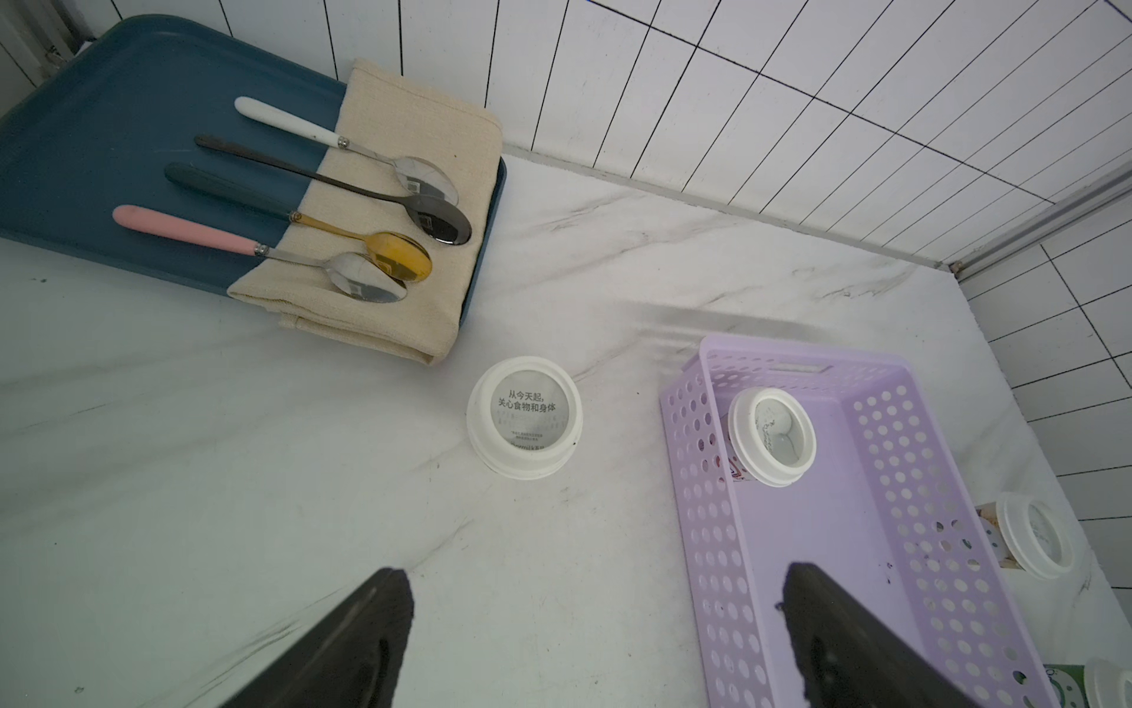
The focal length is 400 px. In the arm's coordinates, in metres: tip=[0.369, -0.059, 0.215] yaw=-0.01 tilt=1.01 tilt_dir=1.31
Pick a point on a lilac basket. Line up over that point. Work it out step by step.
Lilac basket: pixel (874, 514)
Spot straight below the gripper: (469, 580)
Gap right in the image ≈ 0.396 m
Gap up in the image ≈ 0.056 m
Image right, in the arm's axes = (cos(yaw), sin(yaw)) = (cos(-0.01), sin(-0.01)) = (1.000, -0.010)
Image up, in the arm's axes = (-sin(yaw), cos(yaw)) = (0.010, 1.000)
Move = gap right * image right + gap up * image up = 0.396 * (1.000, -0.010) + 0.056 * (0.010, 1.000) = (0.397, 0.052) m
Target = tip + move = (0.369, -0.059) + (0.397, 0.052) = (0.766, -0.007) m
Length of the move = sqrt(0.397^2 + 0.052^2) = 0.400 m
Already lined up (within 0.02 m)? 0.400 >= 0.02, so no
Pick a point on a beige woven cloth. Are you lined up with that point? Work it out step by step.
Beige woven cloth: pixel (398, 119)
Spot straight below the gripper: (469, 580)
Gap right in the image ≈ -0.112 m
Gap up in the image ≈ 0.342 m
Image right, in the arm's axes = (cos(yaw), sin(yaw)) = (cos(-0.01), sin(-0.01)) = (1.000, -0.010)
Image up, in the arm's axes = (-sin(yaw), cos(yaw)) = (0.010, 1.000)
Move = gap right * image right + gap up * image up = -0.112 * (1.000, -0.010) + 0.342 * (0.010, 1.000) = (-0.109, 0.343) m
Target = tip + move = (0.369, -0.059) + (-0.109, 0.343) = (0.260, 0.284) m
Length of the move = sqrt((-0.109)^2 + 0.343^2) = 0.360 m
Lined up (within 0.02 m)? 0.360 >= 0.02, so no
